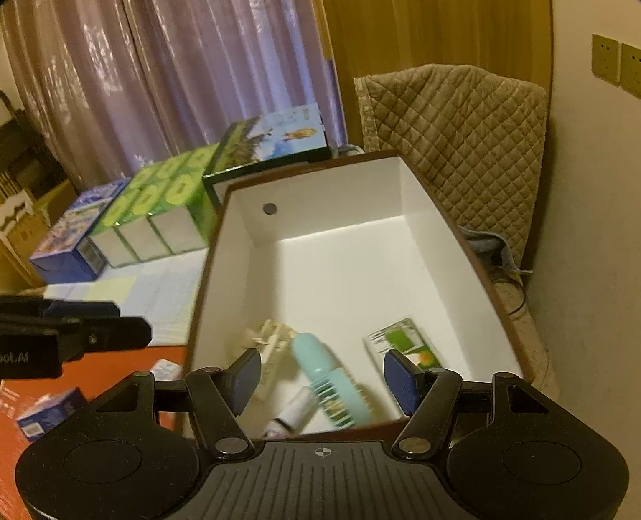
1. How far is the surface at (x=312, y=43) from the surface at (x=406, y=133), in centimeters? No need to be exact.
~94 cm
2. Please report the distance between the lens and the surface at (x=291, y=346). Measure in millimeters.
~343 mm
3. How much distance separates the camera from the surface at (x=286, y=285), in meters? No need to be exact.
~0.42 m
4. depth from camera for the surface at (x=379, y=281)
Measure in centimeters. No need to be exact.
~40 cm
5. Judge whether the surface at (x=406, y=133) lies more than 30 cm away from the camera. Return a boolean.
True
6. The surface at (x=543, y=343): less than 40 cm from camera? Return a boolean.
False
